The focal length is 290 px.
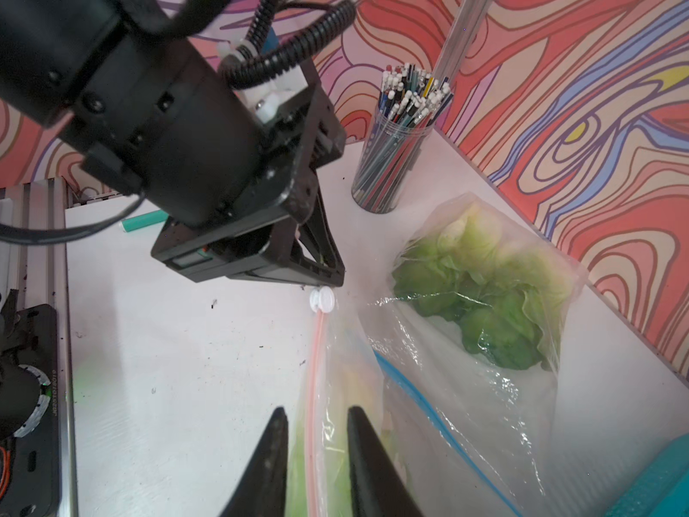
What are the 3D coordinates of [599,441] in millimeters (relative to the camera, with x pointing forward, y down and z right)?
(375, 202, 299)

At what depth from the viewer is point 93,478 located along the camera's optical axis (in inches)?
9.64

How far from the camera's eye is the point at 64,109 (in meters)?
0.082

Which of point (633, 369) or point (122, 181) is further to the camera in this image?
point (633, 369)

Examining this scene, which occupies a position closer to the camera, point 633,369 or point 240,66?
point 240,66

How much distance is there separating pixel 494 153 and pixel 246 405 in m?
0.618

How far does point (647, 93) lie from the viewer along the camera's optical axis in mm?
427

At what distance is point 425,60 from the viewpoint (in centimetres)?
59.6

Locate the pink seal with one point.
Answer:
(312, 380)

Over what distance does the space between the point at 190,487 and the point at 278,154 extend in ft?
1.002

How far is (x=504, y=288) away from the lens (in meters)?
0.341

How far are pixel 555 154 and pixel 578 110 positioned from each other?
6.5 cm

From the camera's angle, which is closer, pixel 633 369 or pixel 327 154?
pixel 327 154

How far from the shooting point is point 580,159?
505 mm

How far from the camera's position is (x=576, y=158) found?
1.674 ft

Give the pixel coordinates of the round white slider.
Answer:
(321, 300)

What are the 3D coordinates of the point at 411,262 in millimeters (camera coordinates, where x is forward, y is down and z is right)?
(377, 4, 82)

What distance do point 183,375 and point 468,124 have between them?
679 millimetres

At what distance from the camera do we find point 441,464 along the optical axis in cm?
32.2

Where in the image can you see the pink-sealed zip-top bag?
(336, 372)
